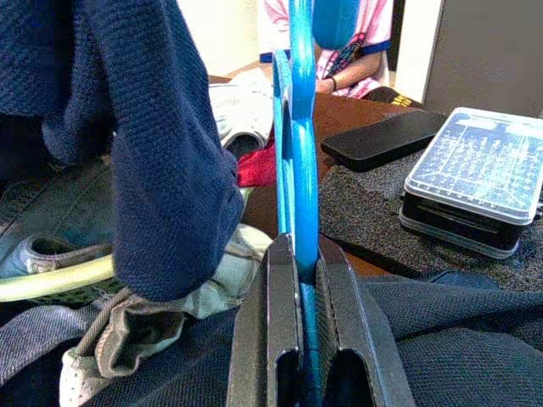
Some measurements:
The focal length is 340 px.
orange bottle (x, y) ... can't see any orange bottle
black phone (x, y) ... 381,140
